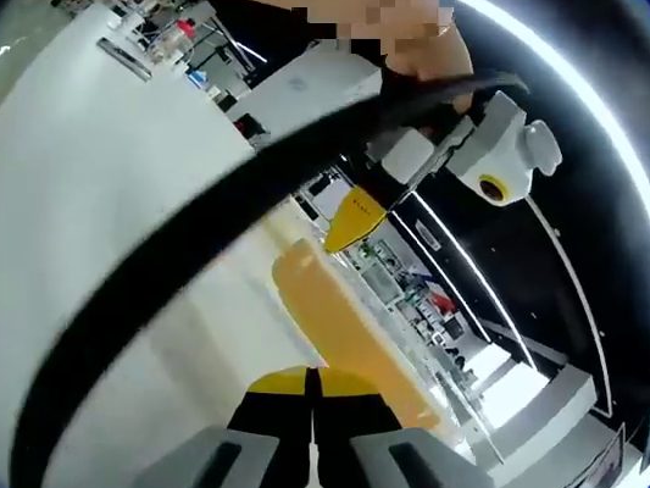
Distance of the spot at x=470, y=360 from the lens? Round it.
=> about 430 cm
Estimate depth: the spot at x=525, y=247. Round it.
=> about 272 cm
Depth order question: does the spot at x=434, y=293 come after the spot at x=495, y=437 going away from the camera?
=> yep
